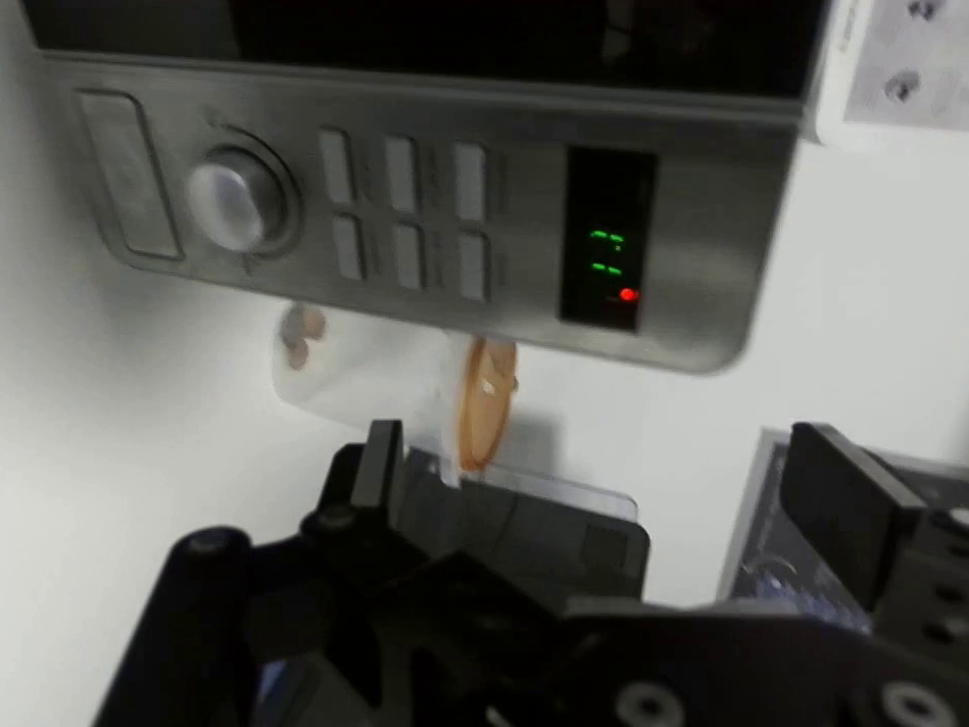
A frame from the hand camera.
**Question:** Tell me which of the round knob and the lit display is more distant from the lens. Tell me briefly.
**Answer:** The round knob, by depth.

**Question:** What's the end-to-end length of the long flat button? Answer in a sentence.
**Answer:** That's around 0.057 m.

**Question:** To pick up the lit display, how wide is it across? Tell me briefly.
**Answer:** Close to 0.022 m.

